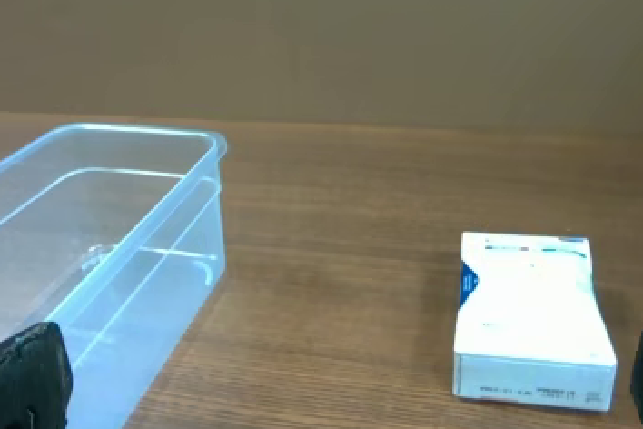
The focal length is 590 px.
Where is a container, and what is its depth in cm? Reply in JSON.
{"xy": [71, 240], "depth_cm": 40.8}
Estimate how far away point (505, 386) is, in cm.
30.4
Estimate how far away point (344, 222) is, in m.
0.468
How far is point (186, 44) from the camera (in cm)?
62.2
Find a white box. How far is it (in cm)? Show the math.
Position in the image: (531, 340)
Endpoints: (458, 315), (603, 325)
Span in pixels = √((603 − 458)² + (325 − 315)²) = 145 px
Actual span ≈ 7.5 cm
Distance = focal length × actual span / span in pixels = 590 × 7.5 / 145 = 30.5 cm
